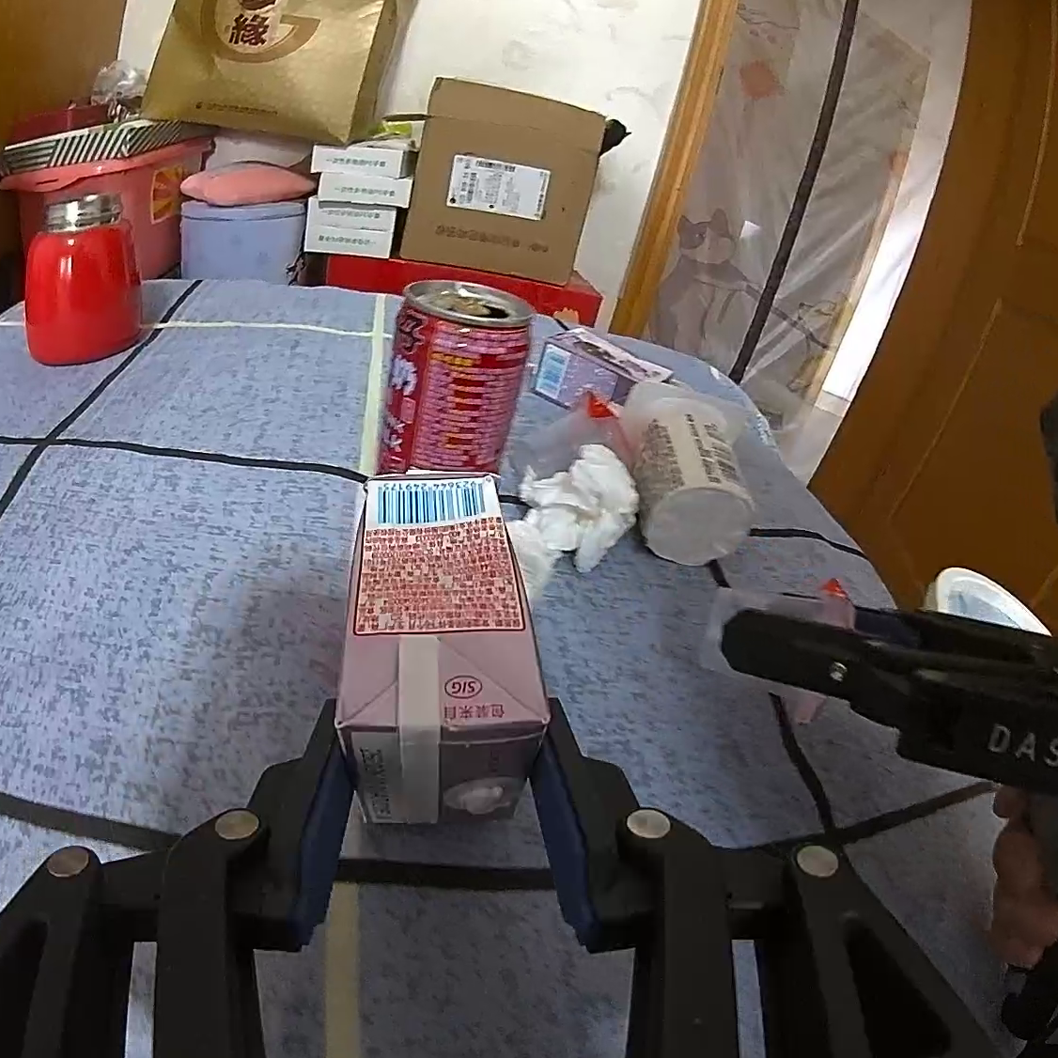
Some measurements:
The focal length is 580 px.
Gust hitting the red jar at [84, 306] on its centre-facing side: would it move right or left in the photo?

left

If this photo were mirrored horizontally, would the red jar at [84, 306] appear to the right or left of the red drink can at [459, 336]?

right

